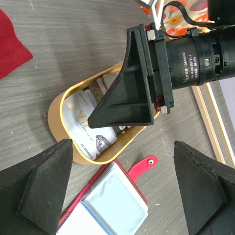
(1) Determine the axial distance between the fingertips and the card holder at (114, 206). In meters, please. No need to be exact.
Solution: 0.01 meters.
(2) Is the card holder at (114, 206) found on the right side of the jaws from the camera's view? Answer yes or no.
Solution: No.
